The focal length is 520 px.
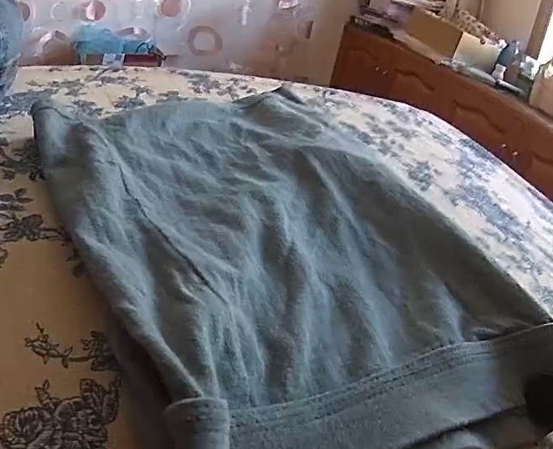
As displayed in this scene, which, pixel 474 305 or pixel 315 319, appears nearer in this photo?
pixel 315 319

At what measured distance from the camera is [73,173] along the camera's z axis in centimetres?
23.1

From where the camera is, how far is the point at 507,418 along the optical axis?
0.558 ft

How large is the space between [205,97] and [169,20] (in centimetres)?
182.9

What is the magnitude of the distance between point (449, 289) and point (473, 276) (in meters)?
0.015

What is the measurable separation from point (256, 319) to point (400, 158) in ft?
0.942

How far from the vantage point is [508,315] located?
0.208 metres

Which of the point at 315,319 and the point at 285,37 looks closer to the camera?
the point at 315,319

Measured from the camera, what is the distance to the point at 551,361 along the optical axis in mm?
183

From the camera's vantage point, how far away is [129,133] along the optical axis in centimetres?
28.2

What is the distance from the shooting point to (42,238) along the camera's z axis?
20.2cm

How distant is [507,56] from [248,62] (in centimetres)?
110.6

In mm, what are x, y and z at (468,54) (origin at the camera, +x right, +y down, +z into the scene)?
(737, -683, 1812)

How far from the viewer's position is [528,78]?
1819 millimetres

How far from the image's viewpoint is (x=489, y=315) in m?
0.210

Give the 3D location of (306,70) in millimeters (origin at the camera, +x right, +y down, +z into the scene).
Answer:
(155, -738, 2372)

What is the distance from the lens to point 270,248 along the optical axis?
21.1 cm

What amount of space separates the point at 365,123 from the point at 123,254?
1.157 feet

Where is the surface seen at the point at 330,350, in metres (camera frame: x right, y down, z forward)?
(0.019, 0.042, 0.171)

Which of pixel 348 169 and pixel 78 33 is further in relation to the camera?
pixel 78 33

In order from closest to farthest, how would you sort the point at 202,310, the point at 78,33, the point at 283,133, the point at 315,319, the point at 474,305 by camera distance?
the point at 202,310 < the point at 315,319 < the point at 474,305 < the point at 283,133 < the point at 78,33

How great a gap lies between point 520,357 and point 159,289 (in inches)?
5.58

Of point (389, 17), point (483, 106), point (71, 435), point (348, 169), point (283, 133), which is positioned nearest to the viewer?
point (71, 435)
